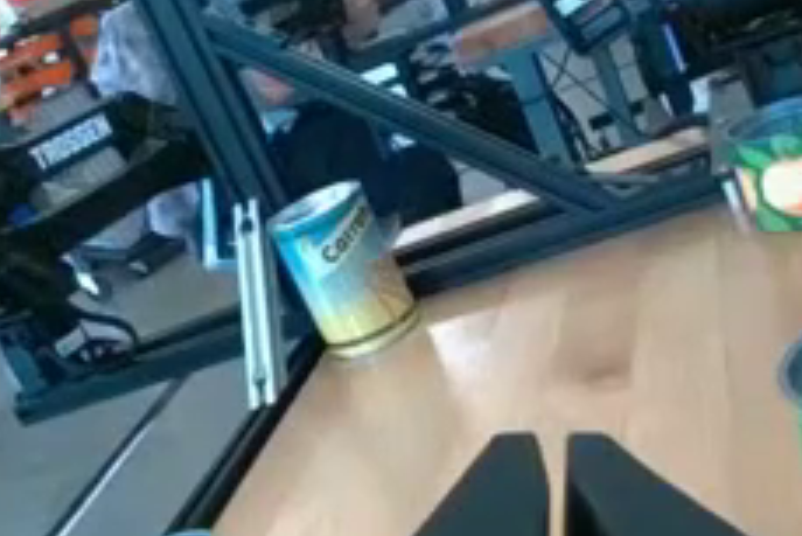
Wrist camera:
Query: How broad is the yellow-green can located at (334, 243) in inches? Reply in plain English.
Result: Measured across, the yellow-green can located at (334, 243) comes to 3 inches.
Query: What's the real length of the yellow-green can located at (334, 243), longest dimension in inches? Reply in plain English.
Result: Based on the photo, the length of the yellow-green can located at (334, 243) is estimated at 4 inches.
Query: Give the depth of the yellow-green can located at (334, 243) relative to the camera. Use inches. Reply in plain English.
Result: Looking through the camera, the yellow-green can located at (334, 243) is about 29 inches away.
